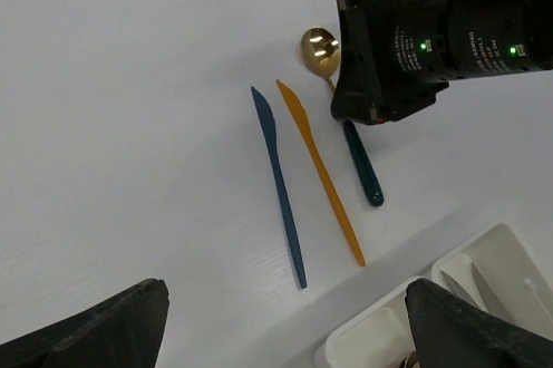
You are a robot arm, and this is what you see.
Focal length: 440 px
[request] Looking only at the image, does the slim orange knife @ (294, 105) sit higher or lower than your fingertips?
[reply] higher
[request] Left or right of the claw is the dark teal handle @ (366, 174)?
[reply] right
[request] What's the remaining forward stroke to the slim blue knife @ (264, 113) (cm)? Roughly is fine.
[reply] 25 cm
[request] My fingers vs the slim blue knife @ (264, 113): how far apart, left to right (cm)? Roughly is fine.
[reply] 3 cm left
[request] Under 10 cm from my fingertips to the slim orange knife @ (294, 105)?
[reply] no
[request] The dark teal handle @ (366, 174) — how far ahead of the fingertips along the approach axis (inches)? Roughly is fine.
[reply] 8 in
